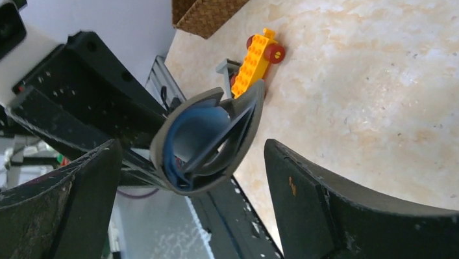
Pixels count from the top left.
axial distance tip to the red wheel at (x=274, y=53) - 8.7 inches.
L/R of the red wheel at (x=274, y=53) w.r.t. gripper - Right.
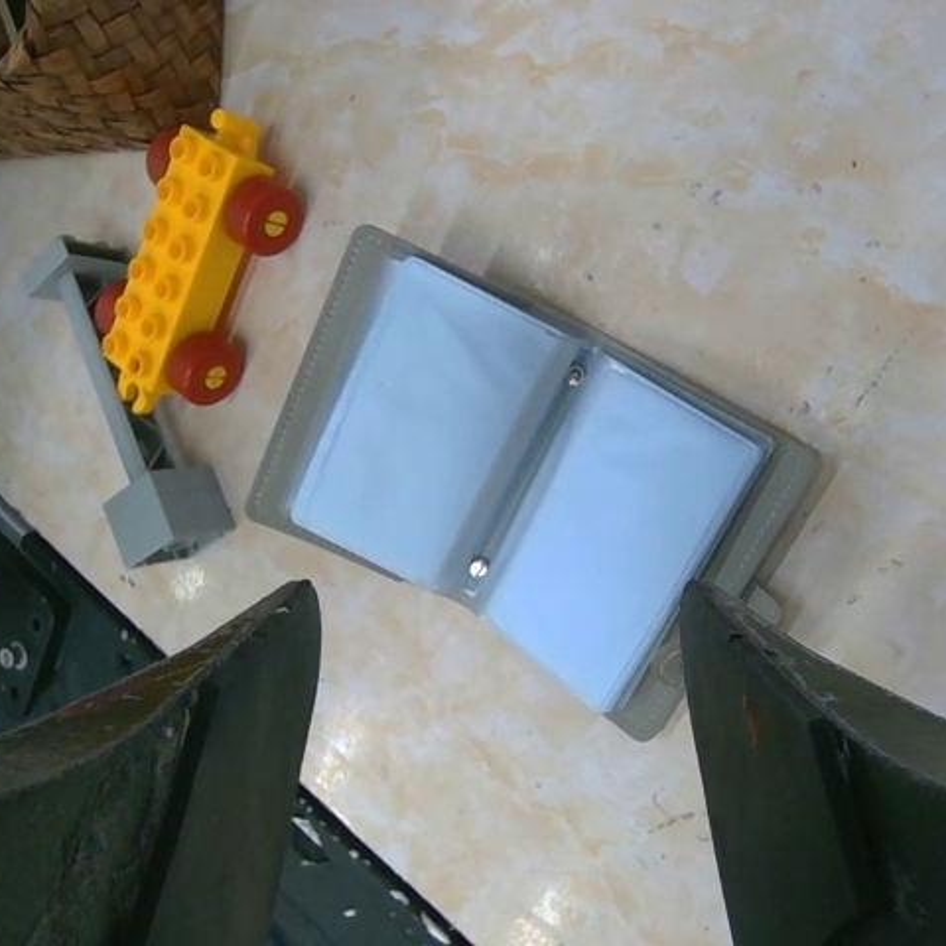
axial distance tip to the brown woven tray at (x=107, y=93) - 9.0 inches.
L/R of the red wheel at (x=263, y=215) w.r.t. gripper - Left.
